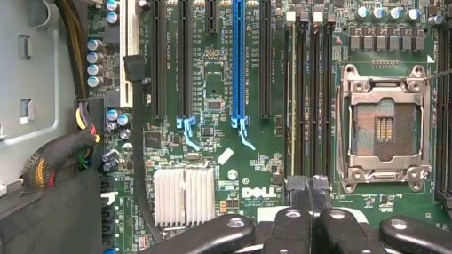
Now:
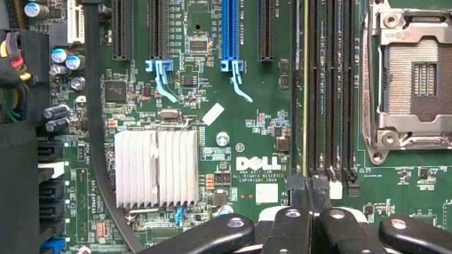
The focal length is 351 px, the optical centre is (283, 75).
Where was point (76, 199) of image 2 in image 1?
[124, 219]
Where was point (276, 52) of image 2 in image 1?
[272, 110]
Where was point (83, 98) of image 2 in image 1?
[129, 144]
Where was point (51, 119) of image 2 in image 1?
[107, 162]
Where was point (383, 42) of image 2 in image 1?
[352, 102]
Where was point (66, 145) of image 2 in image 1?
[116, 179]
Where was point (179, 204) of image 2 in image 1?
[200, 223]
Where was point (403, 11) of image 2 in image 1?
[368, 79]
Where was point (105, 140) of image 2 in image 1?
[145, 176]
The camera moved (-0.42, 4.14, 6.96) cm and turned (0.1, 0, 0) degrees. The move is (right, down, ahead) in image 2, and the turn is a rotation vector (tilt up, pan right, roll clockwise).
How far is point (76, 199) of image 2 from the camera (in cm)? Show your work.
Match in image 1: (124, 219)
Lens distortion: small
Without the rotation = (124, 219) rotated by (-0.1, 0, 0) degrees = (124, 220)
Parallax in x = 124 - 76 = 48 px
Pixels from centre = 124 - 283 = -159 px
Depth = (focal length · move right - pixels from centre · move ahead) / parallax = (351 · (-0.42) - (-159) · 6.96) / 48 = (-147.42 - (-1106.64)) / 48 = 959.22 / 48 = 20.0 cm
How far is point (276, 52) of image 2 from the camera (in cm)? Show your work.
Match in image 1: (272, 110)
Lens distortion: small
Without the rotation = (272, 110) rotated by (-0.1, 0, 0) degrees = (272, 111)
Parallax in y = 111 - 52 = 59 px
Pixels from centre = 111 - 75 = 36 px
Depth = (focal length · move down - pixels from centre · move ahead) / parallax = (351 · 4.14 - 36 · 6.96) / 59 = (1453.14 - 250.56) / 59 = 1202.58 / 59 = 20.4 cm
